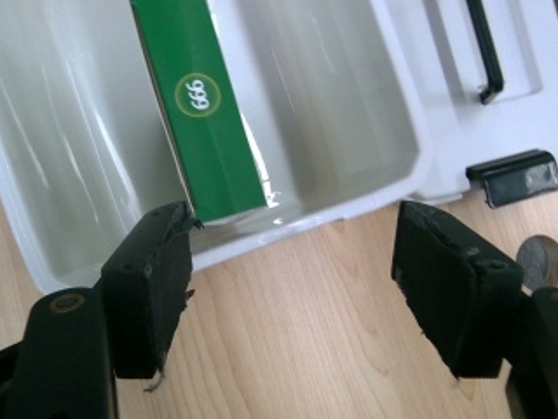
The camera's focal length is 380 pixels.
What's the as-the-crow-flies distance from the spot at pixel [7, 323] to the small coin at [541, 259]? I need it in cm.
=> About 42.1 cm.
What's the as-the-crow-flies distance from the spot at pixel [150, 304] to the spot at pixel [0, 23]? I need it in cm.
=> About 28.2 cm.
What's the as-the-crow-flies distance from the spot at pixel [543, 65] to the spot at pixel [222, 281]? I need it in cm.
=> About 30.5 cm.
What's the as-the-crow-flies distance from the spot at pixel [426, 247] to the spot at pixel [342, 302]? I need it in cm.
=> About 21.8 cm.
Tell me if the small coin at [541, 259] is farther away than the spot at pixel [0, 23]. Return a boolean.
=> True
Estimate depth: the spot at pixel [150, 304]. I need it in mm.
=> About 69 mm.
